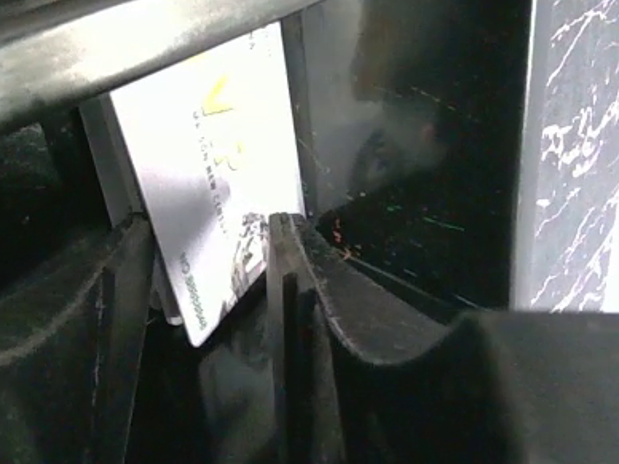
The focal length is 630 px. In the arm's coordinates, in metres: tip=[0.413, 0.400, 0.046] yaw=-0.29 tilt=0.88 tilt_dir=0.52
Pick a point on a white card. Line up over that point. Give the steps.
White card: pixel (208, 136)
Going straight down, the gripper lands at: (187, 211)
Gap right in the image ≈ 0.007 m
Gap up in the image ≈ 0.018 m
Image right, in the arm's axes = (cos(yaw), sin(yaw)) = (cos(-0.29), sin(-0.29)) = (0.958, -0.286)
Image up, in the arm's axes = (-sin(yaw), cos(yaw)) = (0.286, 0.958)
Move = gap right * image right + gap up * image up = 0.007 * (0.958, -0.286) + 0.018 * (0.286, 0.958) = (0.012, 0.015) m
Goal = tip + move = (0.413, 0.400) + (0.012, 0.015) = (0.425, 0.415) m
Distance to move = sqrt(0.012^2 + 0.015^2) = 0.019 m
Already lined up (within 0.02 m)? 0.019 < 0.02, so yes
